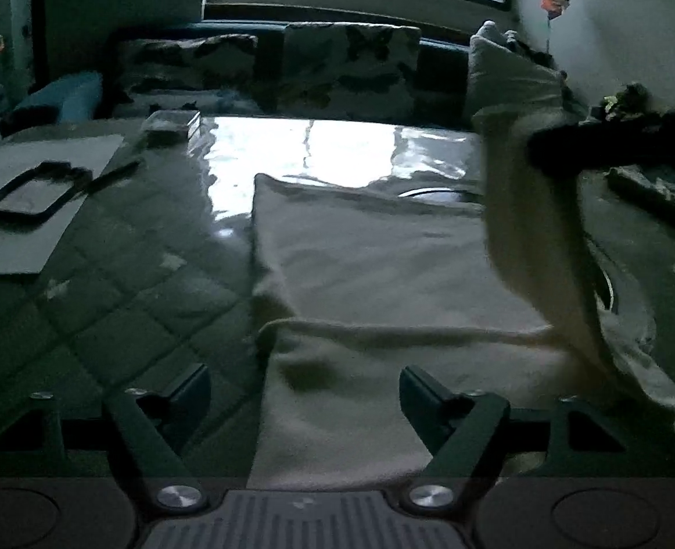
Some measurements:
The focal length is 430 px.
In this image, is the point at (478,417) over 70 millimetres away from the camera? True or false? true
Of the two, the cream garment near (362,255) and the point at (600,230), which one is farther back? the point at (600,230)
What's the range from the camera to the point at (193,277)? 281 millimetres
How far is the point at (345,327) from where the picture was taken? 233 millimetres
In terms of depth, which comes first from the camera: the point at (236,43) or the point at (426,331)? the point at (426,331)
